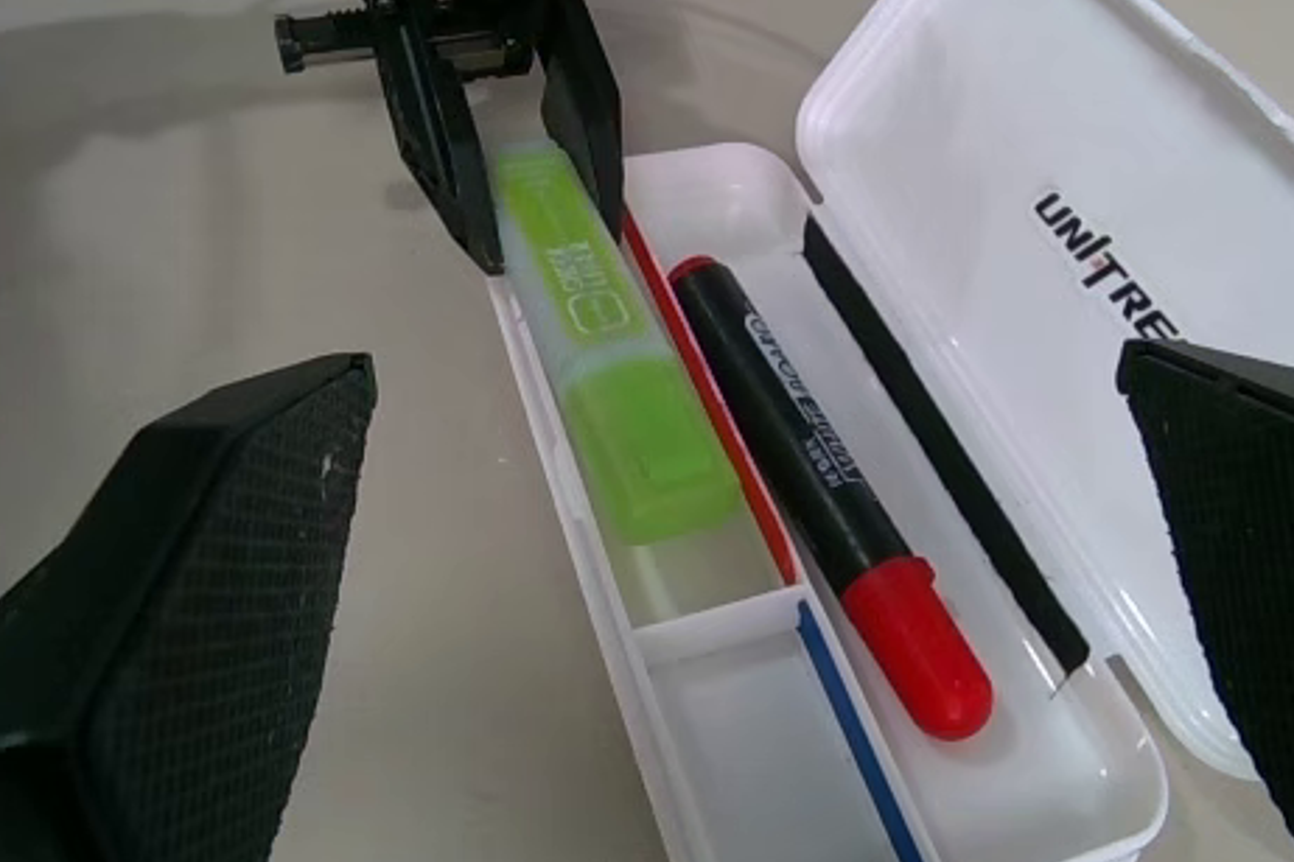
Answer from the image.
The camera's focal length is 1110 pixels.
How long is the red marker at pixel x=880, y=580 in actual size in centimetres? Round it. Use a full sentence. The estimated length of the red marker at pixel x=880, y=580 is 13 centimeters.
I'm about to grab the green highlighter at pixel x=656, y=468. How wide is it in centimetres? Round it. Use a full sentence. For the green highlighter at pixel x=656, y=468, the width is 3 centimeters.
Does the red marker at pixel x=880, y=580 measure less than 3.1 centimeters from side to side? Yes
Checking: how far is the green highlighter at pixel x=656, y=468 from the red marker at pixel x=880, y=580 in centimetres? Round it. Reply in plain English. Straight-line distance, the green highlighter at pixel x=656, y=468 to the red marker at pixel x=880, y=580: 5 centimeters.
